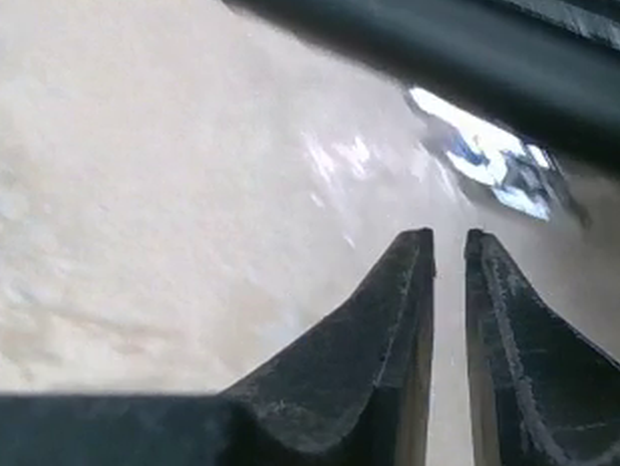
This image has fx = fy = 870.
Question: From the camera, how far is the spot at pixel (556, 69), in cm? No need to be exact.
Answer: I'd estimate 10 cm.

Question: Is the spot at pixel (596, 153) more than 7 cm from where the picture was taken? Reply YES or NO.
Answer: YES

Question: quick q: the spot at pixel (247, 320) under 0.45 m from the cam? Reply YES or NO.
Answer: YES

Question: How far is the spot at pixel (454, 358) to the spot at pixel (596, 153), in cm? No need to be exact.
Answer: Best guess: 9 cm.

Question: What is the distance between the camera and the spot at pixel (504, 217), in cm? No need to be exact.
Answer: I'd estimate 17 cm.

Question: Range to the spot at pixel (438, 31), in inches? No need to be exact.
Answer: It's 4 in away.

